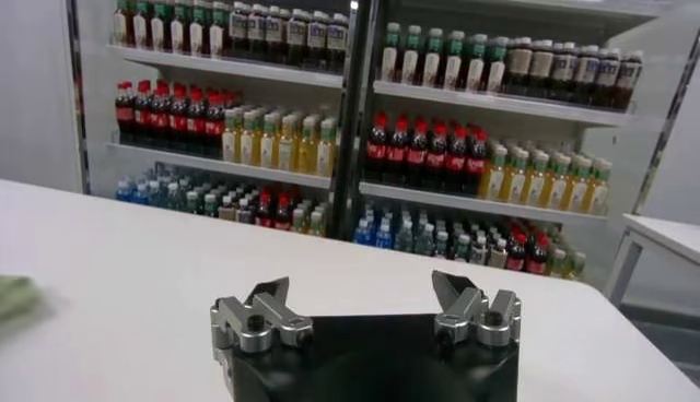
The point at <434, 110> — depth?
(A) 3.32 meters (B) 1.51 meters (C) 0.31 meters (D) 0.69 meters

(B) 1.51 meters

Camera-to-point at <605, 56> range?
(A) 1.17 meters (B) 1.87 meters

(A) 1.17 meters

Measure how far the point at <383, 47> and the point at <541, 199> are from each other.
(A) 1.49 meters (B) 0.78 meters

(B) 0.78 meters

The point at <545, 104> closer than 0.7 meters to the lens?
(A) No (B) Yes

(A) No

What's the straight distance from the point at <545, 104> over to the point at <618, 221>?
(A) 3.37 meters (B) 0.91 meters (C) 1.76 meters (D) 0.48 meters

(D) 0.48 meters

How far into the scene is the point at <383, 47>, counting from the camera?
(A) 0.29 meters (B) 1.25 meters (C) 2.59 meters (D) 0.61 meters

(B) 1.25 meters

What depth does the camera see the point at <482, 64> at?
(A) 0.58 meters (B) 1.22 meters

(B) 1.22 meters

